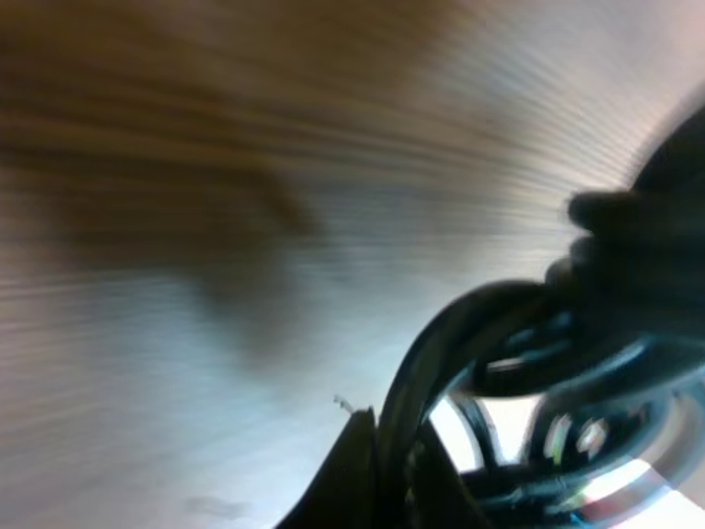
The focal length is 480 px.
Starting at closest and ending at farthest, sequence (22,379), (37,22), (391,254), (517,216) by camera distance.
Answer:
(37,22) → (22,379) → (391,254) → (517,216)

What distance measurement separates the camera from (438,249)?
141mm

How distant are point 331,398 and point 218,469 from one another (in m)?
0.039

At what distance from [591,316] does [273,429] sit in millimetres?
94

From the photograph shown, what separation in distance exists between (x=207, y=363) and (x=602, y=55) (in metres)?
0.137

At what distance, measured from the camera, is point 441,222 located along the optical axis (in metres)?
0.132

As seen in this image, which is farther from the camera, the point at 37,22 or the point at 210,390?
the point at 210,390

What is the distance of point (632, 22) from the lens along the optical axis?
0.437 ft

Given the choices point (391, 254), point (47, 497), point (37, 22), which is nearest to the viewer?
point (37, 22)

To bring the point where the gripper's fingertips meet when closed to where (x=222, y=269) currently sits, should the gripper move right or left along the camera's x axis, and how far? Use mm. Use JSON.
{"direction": "left", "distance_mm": 31}

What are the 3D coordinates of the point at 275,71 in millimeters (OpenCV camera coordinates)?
(-11, -29, 73)

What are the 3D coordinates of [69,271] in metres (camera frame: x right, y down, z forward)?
(-0.040, 0.001, 0.072)

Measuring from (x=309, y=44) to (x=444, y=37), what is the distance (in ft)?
0.102

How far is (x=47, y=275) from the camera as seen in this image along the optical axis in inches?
2.76

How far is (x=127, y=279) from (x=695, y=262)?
10.3 cm

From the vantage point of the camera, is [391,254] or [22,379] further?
[391,254]

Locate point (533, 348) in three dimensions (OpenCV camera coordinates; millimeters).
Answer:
(42, 20, 107)

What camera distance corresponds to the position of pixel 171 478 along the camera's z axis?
123 mm

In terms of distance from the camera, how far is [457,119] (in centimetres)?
10.8

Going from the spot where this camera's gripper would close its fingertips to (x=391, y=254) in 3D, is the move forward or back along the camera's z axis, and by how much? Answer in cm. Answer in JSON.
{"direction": "forward", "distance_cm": 3.0}

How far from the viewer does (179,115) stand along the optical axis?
0.068 m

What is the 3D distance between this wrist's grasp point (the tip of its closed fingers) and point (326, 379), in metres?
0.052

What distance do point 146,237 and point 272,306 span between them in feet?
0.118

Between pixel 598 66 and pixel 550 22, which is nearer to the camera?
pixel 550 22

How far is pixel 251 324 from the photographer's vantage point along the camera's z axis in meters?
0.106

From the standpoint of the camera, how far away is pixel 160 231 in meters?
0.077

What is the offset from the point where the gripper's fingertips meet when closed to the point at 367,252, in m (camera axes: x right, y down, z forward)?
(-0.003, -0.037, 0.023)
